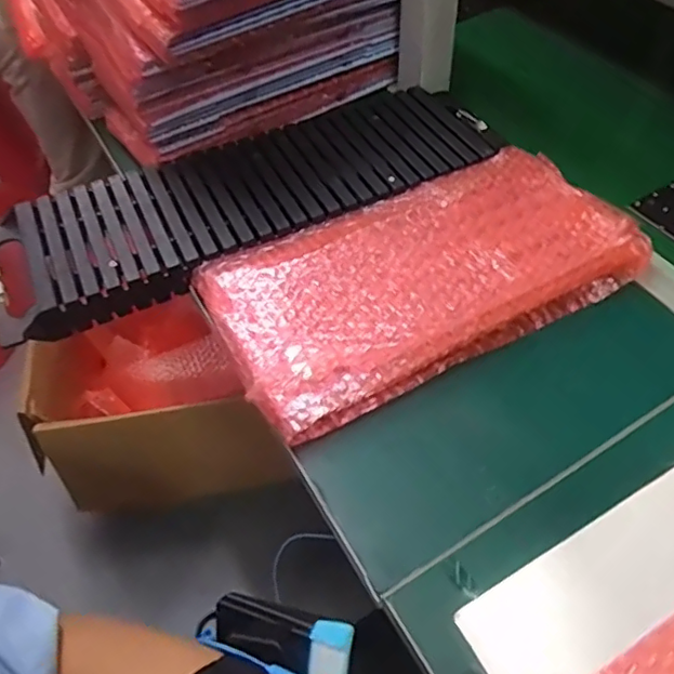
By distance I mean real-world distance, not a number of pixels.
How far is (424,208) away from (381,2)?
24.9 centimetres

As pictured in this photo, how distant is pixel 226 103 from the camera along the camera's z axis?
0.591m

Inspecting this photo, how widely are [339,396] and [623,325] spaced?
9.20 inches

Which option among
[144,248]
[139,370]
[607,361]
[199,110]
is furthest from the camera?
[139,370]

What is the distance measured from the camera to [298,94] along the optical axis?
620mm

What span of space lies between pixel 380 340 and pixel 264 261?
0.116 m

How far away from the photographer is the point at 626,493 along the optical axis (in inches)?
14.69

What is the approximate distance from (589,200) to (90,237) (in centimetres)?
42.9

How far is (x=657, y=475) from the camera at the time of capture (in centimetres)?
37.9

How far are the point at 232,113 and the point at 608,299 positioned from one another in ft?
1.268

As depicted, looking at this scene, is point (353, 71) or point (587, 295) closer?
point (587, 295)

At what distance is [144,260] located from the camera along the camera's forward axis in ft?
1.649

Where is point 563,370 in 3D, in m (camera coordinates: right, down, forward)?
(0.167, 0.024, 0.452)

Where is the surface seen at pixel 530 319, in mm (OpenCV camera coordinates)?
(148, -14, 464)

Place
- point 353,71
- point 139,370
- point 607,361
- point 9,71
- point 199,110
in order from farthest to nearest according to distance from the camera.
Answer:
point 9,71, point 139,370, point 353,71, point 199,110, point 607,361

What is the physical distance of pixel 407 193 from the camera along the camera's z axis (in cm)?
51.7

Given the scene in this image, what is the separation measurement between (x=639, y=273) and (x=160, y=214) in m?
0.394

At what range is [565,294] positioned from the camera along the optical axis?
46.4cm

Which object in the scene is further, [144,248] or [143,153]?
[143,153]

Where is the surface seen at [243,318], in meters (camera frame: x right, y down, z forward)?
(-0.067, -0.014, 0.447)

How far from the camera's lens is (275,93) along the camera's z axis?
611 millimetres

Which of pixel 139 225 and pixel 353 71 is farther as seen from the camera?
pixel 353 71

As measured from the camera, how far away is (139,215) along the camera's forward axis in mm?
523
